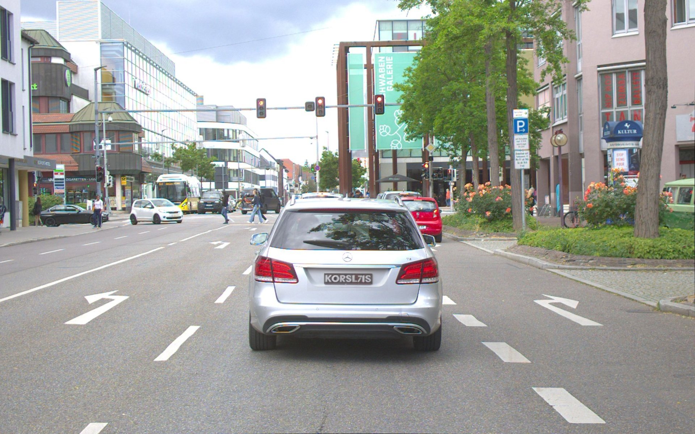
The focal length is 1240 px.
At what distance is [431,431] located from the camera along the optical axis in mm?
8039

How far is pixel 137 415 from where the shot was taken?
27.9 feet

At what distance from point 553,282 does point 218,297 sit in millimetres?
6936

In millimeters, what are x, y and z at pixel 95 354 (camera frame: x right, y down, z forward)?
(-2384, 1352, 11840)

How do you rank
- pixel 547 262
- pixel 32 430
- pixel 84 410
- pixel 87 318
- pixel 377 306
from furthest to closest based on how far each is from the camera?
pixel 547 262, pixel 87 318, pixel 377 306, pixel 84 410, pixel 32 430

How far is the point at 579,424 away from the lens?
826 cm

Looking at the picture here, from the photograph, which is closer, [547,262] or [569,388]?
[569,388]

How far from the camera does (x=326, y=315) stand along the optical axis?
1067cm

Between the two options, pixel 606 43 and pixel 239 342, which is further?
pixel 606 43

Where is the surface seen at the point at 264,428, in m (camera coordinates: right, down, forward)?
(-0.53, 1.40, 8.09)

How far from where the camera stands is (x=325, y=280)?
10.7 metres

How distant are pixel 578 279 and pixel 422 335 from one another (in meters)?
12.6

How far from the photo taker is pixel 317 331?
10.7 m

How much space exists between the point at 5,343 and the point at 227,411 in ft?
14.7

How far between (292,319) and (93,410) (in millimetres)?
2402

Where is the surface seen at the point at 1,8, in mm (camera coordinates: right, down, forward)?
(-14604, -8607, 52700)

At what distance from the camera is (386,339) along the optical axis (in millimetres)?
10760

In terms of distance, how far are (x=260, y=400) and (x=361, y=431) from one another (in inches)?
53.5

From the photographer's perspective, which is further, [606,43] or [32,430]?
[606,43]

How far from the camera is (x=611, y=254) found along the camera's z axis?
24913 millimetres

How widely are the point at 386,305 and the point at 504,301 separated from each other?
7565mm

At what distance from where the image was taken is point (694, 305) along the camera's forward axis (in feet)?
53.8

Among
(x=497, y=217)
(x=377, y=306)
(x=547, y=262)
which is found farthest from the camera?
(x=497, y=217)
